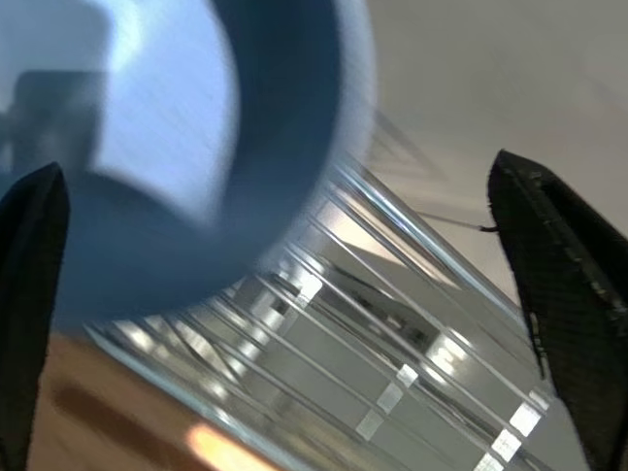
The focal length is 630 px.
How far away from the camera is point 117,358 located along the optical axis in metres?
0.163

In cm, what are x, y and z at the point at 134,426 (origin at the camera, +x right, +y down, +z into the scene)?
(-4.8, 5.1, 16.6)

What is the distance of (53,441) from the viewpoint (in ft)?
0.526

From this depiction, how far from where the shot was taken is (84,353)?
160 mm

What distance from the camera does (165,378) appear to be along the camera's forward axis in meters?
0.168

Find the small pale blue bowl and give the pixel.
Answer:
[4, 49]

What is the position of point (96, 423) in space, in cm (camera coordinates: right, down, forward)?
(-5.7, 4.9, 16.2)

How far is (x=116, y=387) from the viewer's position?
16.3cm

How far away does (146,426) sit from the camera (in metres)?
0.167

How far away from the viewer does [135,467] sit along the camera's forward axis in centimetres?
16.7

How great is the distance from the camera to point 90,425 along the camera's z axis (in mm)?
162
